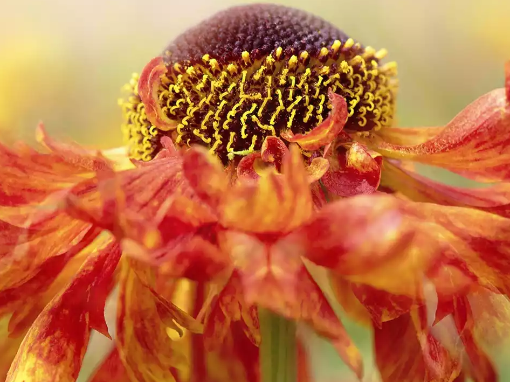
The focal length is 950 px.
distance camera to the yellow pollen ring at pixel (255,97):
0.07m
